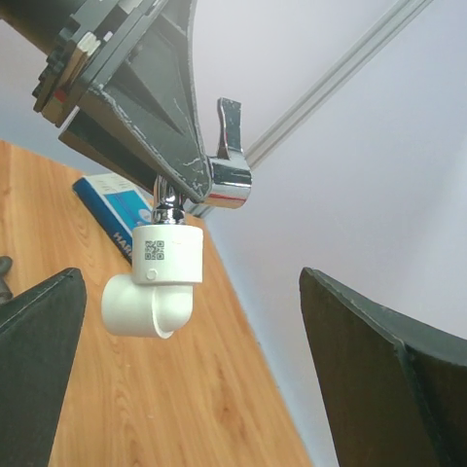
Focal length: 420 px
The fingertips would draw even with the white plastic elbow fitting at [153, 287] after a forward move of 3.1 cm.
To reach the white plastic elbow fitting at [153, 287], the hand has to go left.
